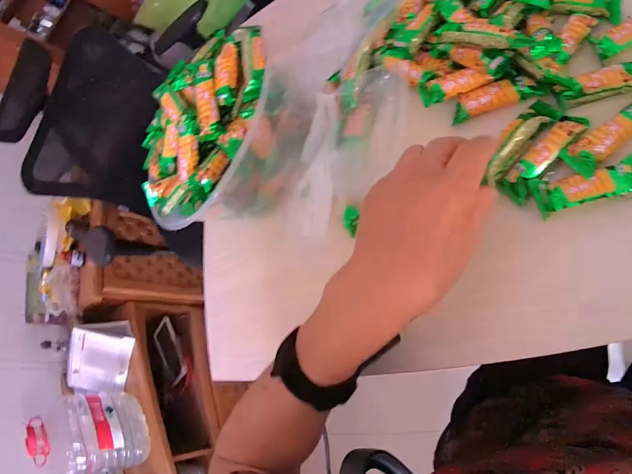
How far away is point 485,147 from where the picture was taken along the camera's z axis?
0.747 ft

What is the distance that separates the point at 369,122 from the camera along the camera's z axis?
363 millimetres

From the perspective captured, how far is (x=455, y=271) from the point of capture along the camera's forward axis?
0.699ft

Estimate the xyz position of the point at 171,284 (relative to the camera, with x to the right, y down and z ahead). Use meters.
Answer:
(-0.480, 0.141, 1.175)

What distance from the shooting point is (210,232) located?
52.6cm

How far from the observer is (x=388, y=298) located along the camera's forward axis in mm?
220

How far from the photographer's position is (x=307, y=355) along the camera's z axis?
239 millimetres

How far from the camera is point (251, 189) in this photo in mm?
412

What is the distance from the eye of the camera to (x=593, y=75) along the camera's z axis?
0.728ft

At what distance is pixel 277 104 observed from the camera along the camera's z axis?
366mm
